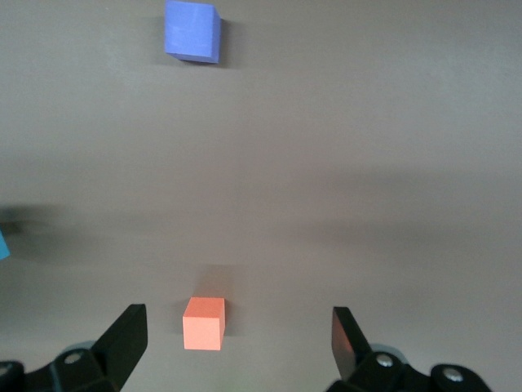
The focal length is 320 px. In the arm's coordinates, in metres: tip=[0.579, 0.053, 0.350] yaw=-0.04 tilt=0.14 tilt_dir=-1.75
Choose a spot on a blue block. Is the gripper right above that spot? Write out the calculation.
Blue block: pixel (192, 24)
Going straight down, the gripper lands at: (258, 179)
Offset right in the picture ≈ -0.077 m
Offset up in the picture ≈ 0.210 m
Picture right, in the arm's axes = (cos(yaw), sin(yaw)) = (cos(-0.04), sin(-0.04)) = (0.999, -0.040)
Picture up, in the arm's axes = (-sin(yaw), cos(yaw)) = (0.040, 0.999)
Move = offset right × picture right + offset up × picture up = -0.077 × (0.999, -0.040) + 0.210 × (0.040, 0.999) = (-0.069, 0.213) m
Target = tip + move = (0.579, 0.053) + (-0.069, 0.213) = (0.510, 0.266) m
Length of the move = √((-0.069)² + 0.213²) = 0.224 m
Lined up (within 0.02 m)? 0.224 ≥ 0.02, so no
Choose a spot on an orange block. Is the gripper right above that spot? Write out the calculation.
Orange block: pixel (204, 316)
Going straight down, the gripper lands at: (258, 179)
Offset right in the picture ≈ -0.089 m
Offset up in the picture ≈ -0.217 m
Picture right, in the arm's axes = (cos(yaw), sin(yaw)) = (cos(-0.04), sin(-0.04)) = (0.999, -0.040)
Picture up, in the arm's axes = (-sin(yaw), cos(yaw)) = (0.040, 0.999)
Move = offset right × picture right + offset up × picture up = -0.089 × (0.999, -0.040) + (-0.217) × (0.040, 0.999) = (-0.098, -0.213) m
Target = tip + move = (0.579, 0.053) + (-0.098, -0.213) = (0.481, -0.160) m
Length of the move = √((-0.098)² + (-0.213)²) = 0.234 m
Lined up (within 0.02 m)? 0.234 ≥ 0.02, so no
